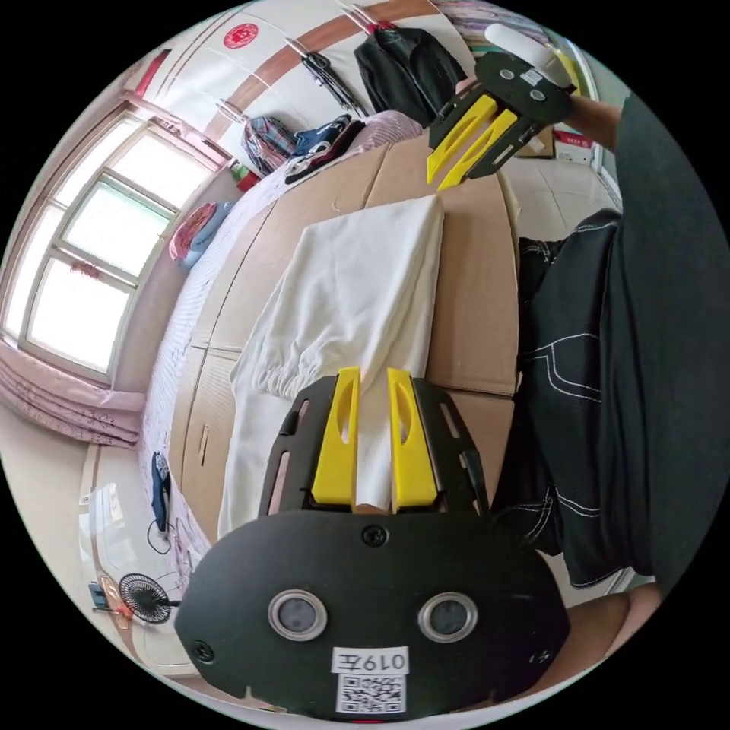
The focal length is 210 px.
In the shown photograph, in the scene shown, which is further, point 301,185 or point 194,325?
point 194,325

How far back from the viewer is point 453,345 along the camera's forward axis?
0.961 feet

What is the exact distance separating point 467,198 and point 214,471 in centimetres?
96.7

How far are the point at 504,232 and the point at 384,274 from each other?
0.755 feet

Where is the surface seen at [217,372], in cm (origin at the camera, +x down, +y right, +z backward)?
(0.8, -51.3, -62.3)

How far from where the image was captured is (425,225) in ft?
0.996

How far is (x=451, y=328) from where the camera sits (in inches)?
11.82

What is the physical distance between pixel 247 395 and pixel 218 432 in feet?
0.761

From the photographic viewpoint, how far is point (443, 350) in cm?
29.9

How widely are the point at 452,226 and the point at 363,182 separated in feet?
1.349

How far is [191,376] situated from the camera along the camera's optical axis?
31.51 inches

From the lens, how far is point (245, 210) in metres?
1.393

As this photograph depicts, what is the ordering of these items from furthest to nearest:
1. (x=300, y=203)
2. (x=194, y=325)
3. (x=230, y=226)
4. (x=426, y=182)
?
1. (x=230, y=226)
2. (x=194, y=325)
3. (x=300, y=203)
4. (x=426, y=182)

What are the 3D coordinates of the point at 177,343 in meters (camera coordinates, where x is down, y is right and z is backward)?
(-0.227, -1.585, -1.343)

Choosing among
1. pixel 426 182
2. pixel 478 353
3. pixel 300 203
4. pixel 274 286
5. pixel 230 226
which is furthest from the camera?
pixel 230 226

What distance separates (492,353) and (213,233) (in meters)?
3.044

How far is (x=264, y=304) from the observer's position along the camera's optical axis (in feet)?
1.848

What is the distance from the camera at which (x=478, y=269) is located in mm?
293

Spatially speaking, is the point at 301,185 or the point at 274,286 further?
the point at 301,185

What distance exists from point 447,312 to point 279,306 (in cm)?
35.5

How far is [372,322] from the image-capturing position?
0.328m

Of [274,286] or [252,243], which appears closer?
[274,286]

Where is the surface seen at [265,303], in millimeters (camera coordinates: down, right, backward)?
(-196, -298, -561)
